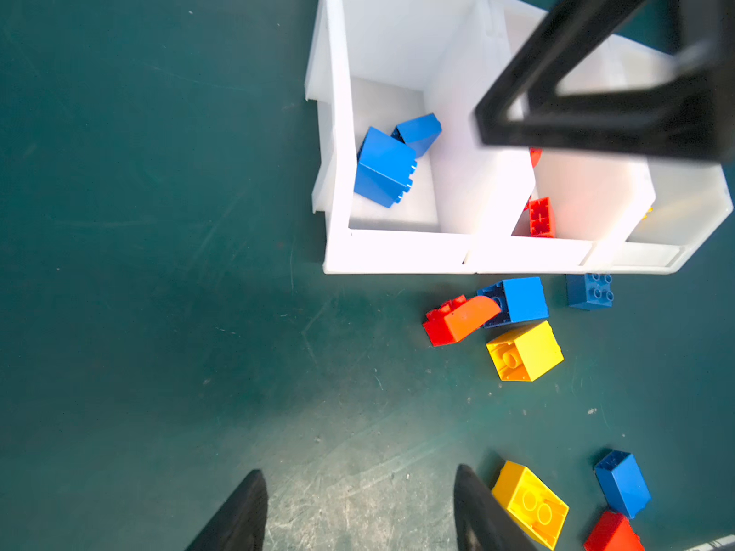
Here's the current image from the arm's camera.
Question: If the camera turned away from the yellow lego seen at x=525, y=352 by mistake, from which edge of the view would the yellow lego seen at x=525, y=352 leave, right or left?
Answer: Right

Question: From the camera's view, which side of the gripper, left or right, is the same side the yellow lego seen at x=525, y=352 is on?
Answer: Right

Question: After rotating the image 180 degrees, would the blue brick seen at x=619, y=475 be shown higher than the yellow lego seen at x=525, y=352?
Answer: Yes

